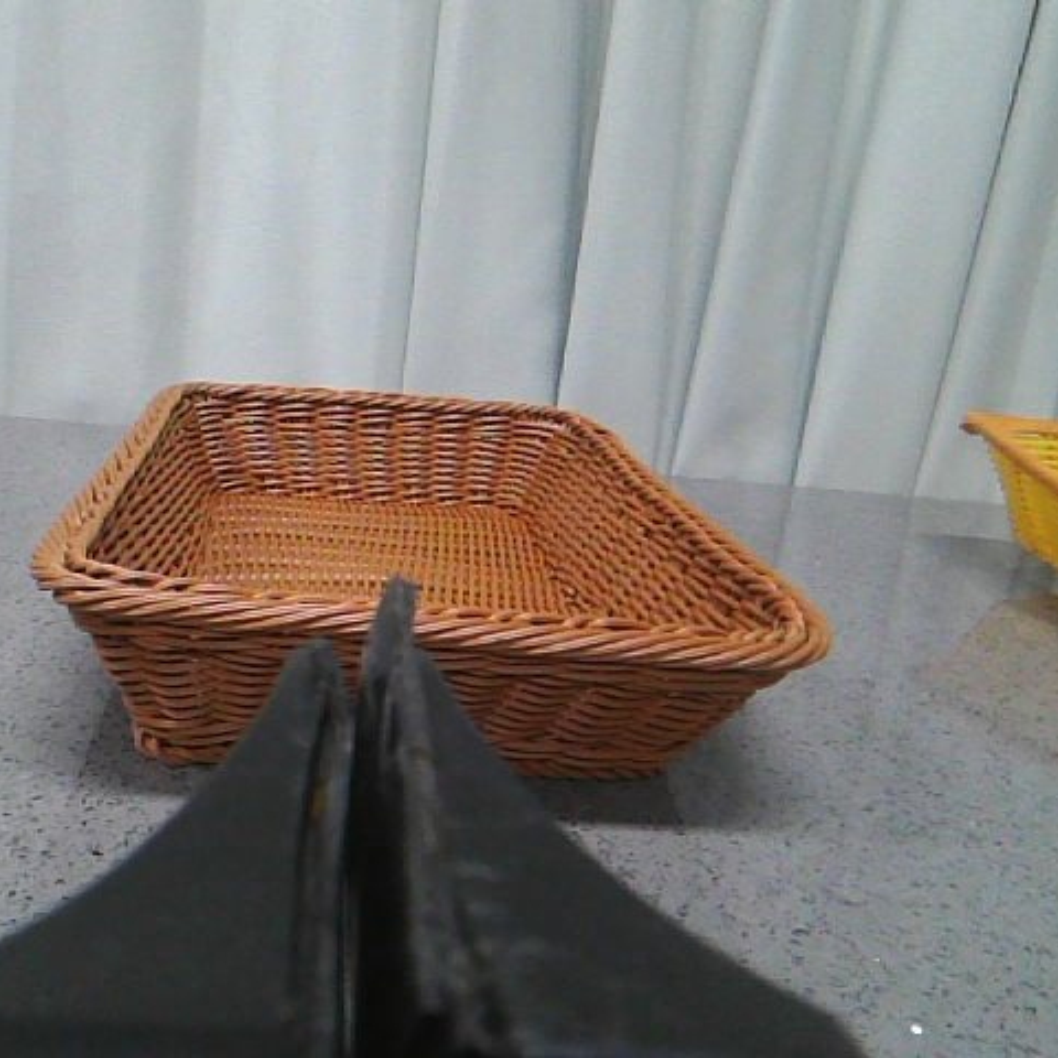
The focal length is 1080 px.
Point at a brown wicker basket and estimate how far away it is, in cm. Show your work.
Position in the image: (600, 627)
Edges: (33, 567), (800, 594)
Span in the image = √((800 - 33)² + (594 - 567)²) = 767 px
True span ≈ 24.0 cm
Distance from the camera = focal length · true span / span in the image = 1080 · 24.0 / 767 = 33.8 cm
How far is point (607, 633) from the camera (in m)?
0.304
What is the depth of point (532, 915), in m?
0.068
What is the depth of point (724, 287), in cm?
78.0
